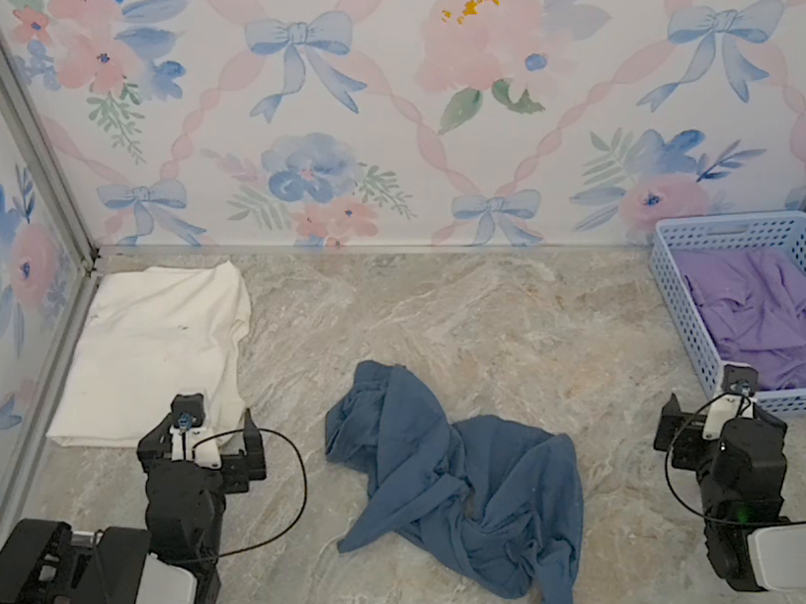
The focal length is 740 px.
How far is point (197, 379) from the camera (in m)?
1.04
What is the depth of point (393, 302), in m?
1.17
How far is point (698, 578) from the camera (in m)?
0.89
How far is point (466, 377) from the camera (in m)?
1.08
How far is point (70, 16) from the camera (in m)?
0.95
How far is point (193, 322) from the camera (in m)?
1.11
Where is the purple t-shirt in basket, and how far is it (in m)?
(751, 303), 1.133 m
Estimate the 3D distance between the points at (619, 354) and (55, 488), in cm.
81.0
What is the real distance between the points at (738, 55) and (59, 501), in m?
1.08
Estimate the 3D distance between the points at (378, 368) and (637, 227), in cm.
50.3
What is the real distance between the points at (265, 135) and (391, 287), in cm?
30.5
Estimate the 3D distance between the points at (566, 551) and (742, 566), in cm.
19.7
